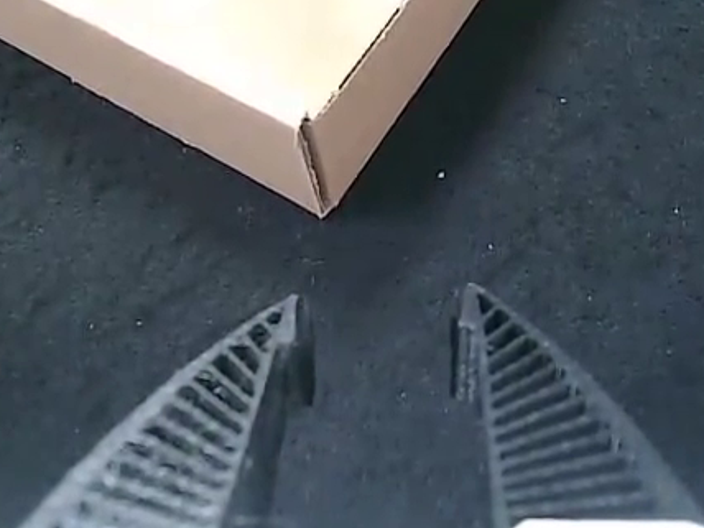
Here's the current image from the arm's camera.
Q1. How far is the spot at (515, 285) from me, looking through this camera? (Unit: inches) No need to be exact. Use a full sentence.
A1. Relative to the camera, the spot at (515, 285) sits at a depth of 8 in.

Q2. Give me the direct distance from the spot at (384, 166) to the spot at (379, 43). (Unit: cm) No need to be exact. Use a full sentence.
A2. Going straight from the spot at (384, 166) to the spot at (379, 43) covers 5 cm.

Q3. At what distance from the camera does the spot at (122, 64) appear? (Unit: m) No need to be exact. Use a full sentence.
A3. The distance from the camera to the spot at (122, 64) is 0.21 m.

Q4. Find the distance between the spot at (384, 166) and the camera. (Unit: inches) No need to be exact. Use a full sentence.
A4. The z-distance from the camera to the spot at (384, 166) is 9 in.

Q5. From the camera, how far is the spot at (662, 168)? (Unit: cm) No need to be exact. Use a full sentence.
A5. The distance between the lens and the spot at (662, 168) is 22 cm.

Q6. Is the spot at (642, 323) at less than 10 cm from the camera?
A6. no

